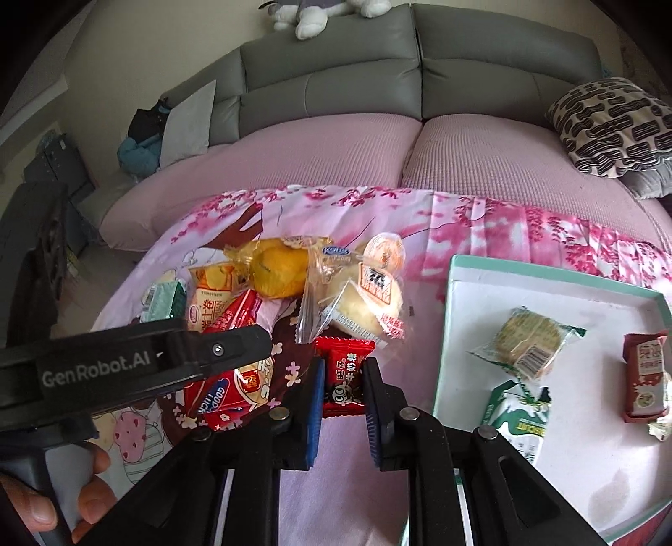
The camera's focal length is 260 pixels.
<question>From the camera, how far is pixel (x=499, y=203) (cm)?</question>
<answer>It's roughly 27.6 cm from the lens.</answer>
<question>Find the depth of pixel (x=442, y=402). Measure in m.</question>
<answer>Close to 0.158 m.</answer>
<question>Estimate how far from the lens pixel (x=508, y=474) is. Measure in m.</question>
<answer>Roughly 0.049 m from the viewpoint.</answer>
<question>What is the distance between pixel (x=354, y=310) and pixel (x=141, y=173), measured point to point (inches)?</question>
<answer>61.7 in or so.</answer>
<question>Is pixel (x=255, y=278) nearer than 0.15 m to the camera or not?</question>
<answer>no</answer>
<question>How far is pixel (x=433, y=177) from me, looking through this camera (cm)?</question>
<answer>Around 37.5 cm.</answer>
